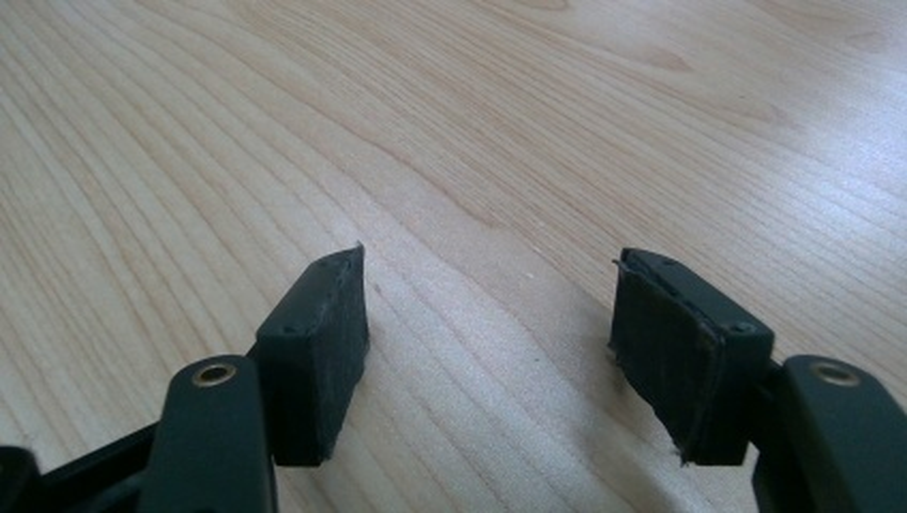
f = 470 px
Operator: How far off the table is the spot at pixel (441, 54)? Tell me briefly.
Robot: It's 0.0 centimeters up.
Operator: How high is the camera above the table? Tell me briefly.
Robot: It's 10.3 centimeters up.
